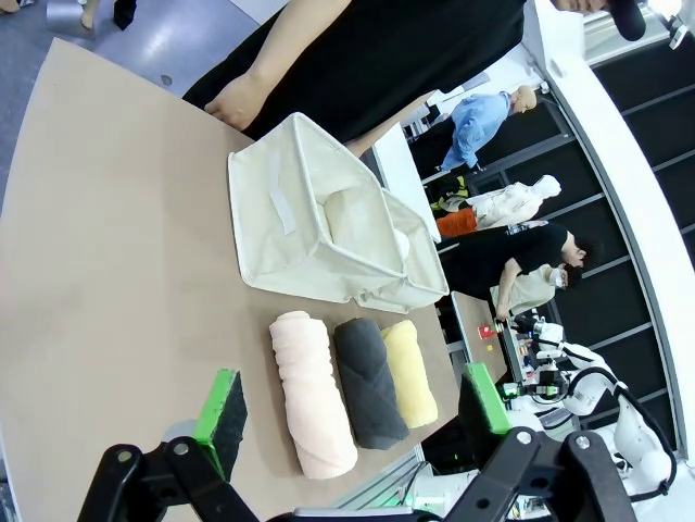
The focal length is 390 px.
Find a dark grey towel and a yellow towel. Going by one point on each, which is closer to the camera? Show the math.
Dark grey towel: at (367, 380), depth: about 58.3 cm
Yellow towel: at (408, 371), depth: about 73.5 cm
Compare the depths: 58.3 < 73.5
Answer: dark grey towel
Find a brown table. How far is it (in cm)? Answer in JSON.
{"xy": [97, 273], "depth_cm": 32.2}
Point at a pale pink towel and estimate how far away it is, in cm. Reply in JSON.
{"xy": [312, 392], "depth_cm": 45.8}
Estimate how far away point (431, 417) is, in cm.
72.6
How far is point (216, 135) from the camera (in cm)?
56.2
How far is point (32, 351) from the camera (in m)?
0.239
